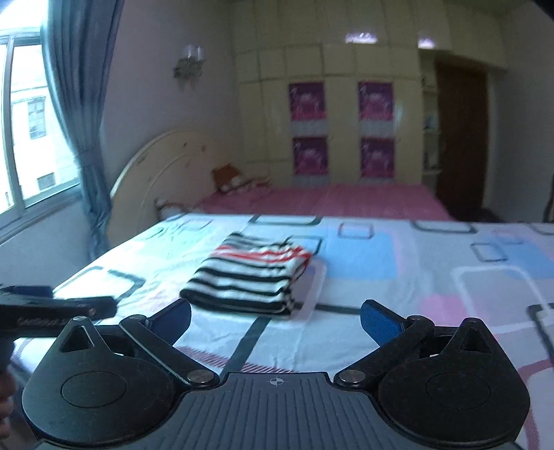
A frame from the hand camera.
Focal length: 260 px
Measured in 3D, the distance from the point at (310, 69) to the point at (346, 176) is 128cm.
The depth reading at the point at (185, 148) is 175cm.
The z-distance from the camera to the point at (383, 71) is 215cm.
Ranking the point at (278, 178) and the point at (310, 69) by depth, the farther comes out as the point at (278, 178).
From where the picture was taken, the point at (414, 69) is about 204cm away.
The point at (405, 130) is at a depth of 239cm.
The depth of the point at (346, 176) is 275cm.
